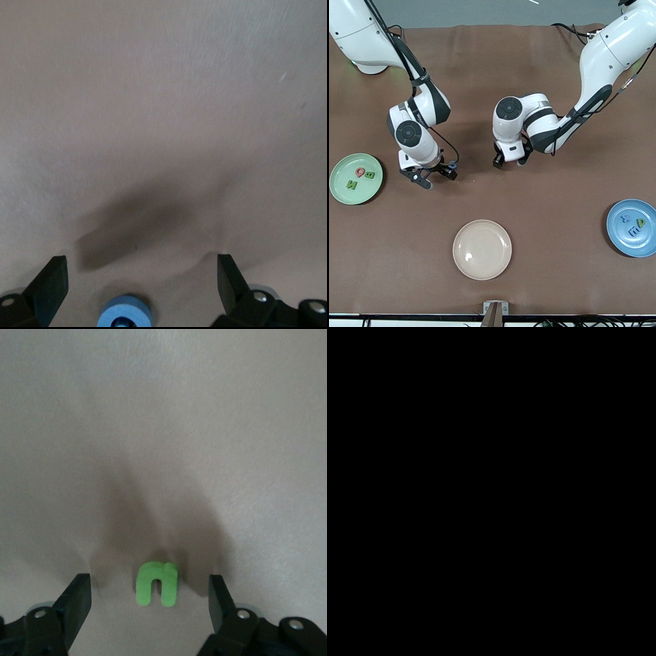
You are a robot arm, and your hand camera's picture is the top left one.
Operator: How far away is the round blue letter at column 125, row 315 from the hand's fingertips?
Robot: About 0.032 meters straight-line.
